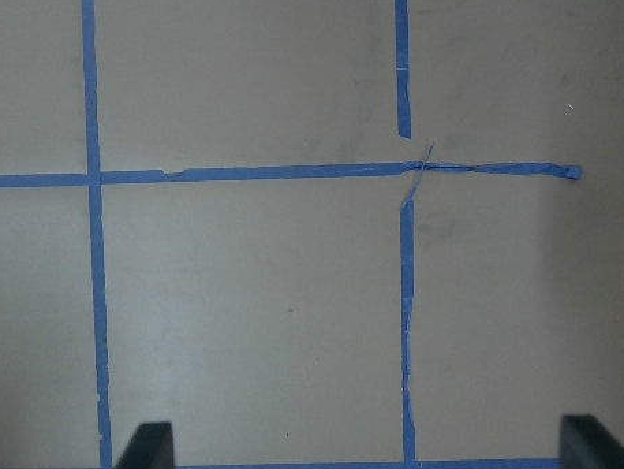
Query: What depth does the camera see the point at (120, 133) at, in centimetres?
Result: 49.6 cm from the camera.
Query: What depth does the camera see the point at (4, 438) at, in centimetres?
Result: Estimated at 52.6 cm.
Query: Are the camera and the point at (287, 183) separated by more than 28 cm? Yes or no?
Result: yes
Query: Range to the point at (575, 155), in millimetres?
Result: It's roughly 492 mm from the lens.
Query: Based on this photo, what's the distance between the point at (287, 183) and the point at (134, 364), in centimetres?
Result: Close to 19.0 cm.
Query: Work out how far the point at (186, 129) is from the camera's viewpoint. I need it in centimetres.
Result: Estimated at 49.5 cm.
